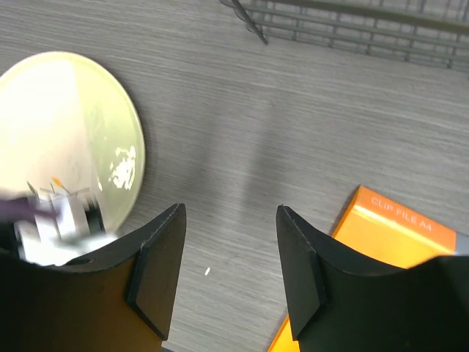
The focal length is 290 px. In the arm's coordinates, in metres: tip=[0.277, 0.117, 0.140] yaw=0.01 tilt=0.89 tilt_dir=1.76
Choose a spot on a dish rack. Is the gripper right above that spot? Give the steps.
Dish rack: pixel (418, 22)
Where the gripper would land: (261, 193)
Offset right in the picture ~ 0.093 m
Offset up in the picture ~ 0.095 m
Picture right, in the arm's axes = (cos(yaw), sin(yaw)) = (cos(0.01), sin(0.01)) = (1.000, 0.010)
Picture up, in the arm's axes = (-sin(yaw), cos(yaw)) = (-0.010, 1.000)
Move = offset right * picture right + offset up * picture up = 0.093 * (1.000, 0.010) + 0.095 * (-0.010, 1.000) = (0.092, 0.096) m
Goal = tip + move = (0.277, 0.117) + (0.092, 0.096) = (0.369, 0.213) m
Length of the move = sqrt(0.092**2 + 0.096**2) = 0.133 m
Lined up (within 0.02 m)? 0.133 >= 0.02, so no
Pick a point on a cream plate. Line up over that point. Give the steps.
Cream plate: pixel (72, 138)
Where the gripper would land: (261, 193)
Offset right in the picture ~ -0.204 m
Offset up in the picture ~ 0.056 m
Picture right, in the arm's axes = (cos(yaw), sin(yaw)) = (cos(0.01), sin(0.01)) = (1.000, 0.010)
Picture up, in the arm's axes = (-sin(yaw), cos(yaw)) = (-0.010, 1.000)
Move = offset right * picture right + offset up * picture up = -0.204 * (1.000, 0.010) + 0.056 * (-0.010, 1.000) = (-0.205, 0.054) m
Goal = tip + move = (0.277, 0.117) + (-0.205, 0.054) = (0.072, 0.171) m
Length of the move = sqrt((-0.205)**2 + 0.054**2) = 0.212 m
Lined up before moving (within 0.02 m)? 0.212 >= 0.02, so no
